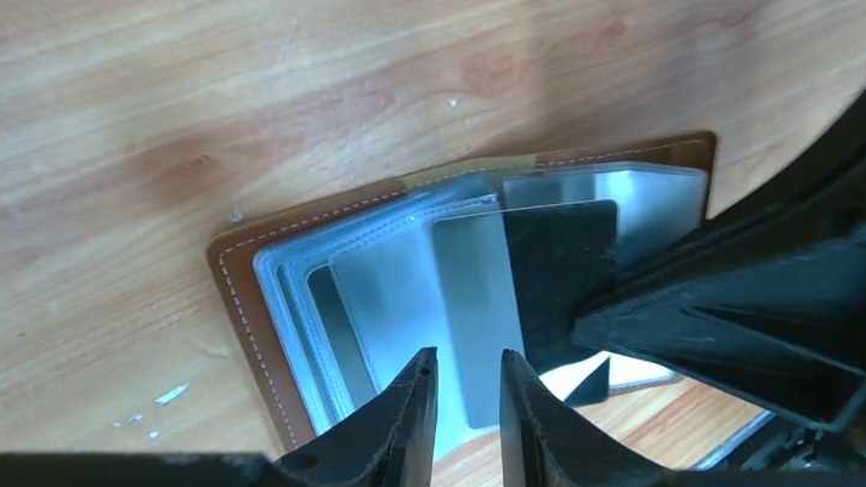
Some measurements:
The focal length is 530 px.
Q: Where is the small brown leather card holder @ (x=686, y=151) left-right relative to the gripper fingers, and how far, in cm? Leave out the unit. Use signs: + is right.
A: 8.5
Q: Tell me the distance between the camera and the small brown leather card holder. (in cm) Leave out the unit.
A: 20.4
